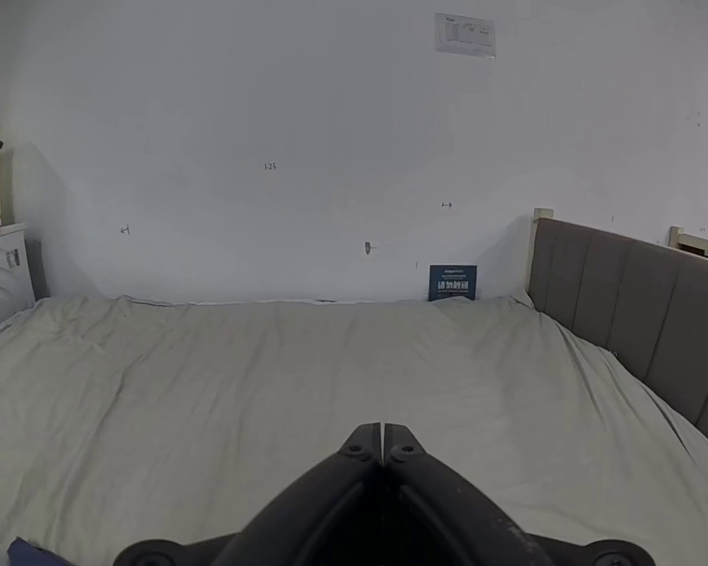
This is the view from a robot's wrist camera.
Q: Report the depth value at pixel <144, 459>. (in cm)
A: Approximately 41.1 centimeters.
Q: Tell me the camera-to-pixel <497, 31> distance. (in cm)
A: Approximately 92.5 centimeters.
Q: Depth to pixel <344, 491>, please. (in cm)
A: Approximately 7.2 centimeters.
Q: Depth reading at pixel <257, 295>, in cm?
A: Approximately 121.7 centimeters.
